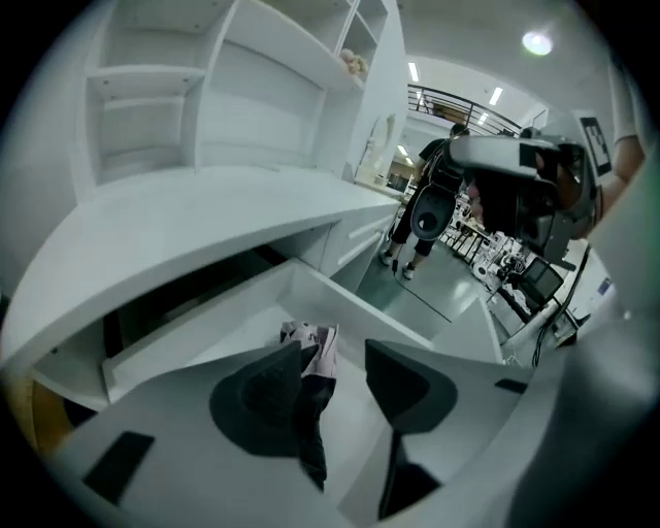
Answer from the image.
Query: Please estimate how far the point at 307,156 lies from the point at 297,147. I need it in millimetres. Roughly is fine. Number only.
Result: 95
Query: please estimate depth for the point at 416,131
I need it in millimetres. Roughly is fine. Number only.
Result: 2584
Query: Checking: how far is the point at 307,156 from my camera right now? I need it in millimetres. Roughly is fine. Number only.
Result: 784
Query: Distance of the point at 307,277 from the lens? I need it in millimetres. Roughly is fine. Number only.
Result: 312
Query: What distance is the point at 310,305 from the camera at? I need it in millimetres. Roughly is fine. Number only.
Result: 323
